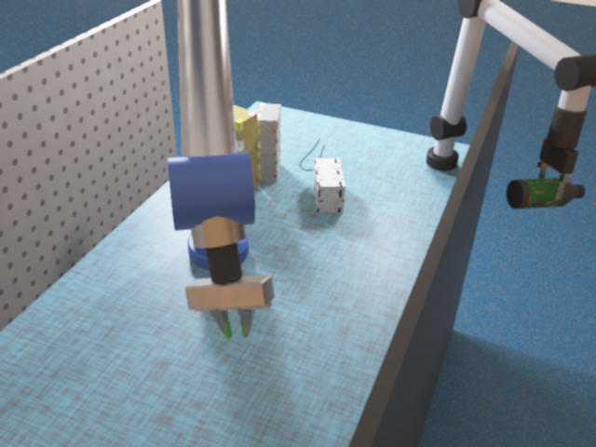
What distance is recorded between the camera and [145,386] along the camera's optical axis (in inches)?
41.90

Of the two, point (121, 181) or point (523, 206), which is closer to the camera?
point (523, 206)

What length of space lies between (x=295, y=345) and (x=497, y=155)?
92.91 inches

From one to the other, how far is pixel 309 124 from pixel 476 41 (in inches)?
22.55

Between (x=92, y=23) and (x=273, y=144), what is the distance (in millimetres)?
3674

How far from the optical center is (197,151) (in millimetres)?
842

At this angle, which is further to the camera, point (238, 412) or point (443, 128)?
point (443, 128)

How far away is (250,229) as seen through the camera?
1432 millimetres

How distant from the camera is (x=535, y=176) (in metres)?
3.036

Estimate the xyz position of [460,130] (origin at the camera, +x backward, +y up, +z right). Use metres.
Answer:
(-1.607, 0.237, 0.415)

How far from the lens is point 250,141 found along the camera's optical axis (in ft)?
4.842

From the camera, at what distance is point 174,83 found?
382.0cm

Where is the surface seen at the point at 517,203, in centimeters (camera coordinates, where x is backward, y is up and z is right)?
(-129.1, 4.1, 45.0)

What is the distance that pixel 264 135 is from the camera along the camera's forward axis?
4.992ft

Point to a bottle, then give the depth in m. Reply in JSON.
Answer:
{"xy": [540, 193], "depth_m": 1.279}

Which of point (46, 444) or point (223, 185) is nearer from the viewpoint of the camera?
point (223, 185)

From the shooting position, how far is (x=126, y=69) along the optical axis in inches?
72.84

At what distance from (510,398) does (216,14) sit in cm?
153.6
